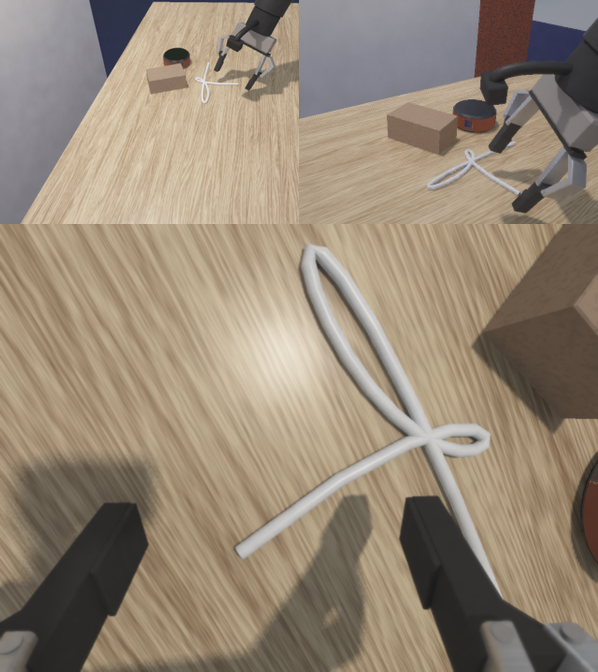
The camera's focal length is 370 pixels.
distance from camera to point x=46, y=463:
13.7 centimeters
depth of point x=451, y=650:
9.5 centimeters
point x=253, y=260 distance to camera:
14.7 centimeters
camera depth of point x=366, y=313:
15.3 centimeters
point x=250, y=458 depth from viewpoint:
15.4 centimeters
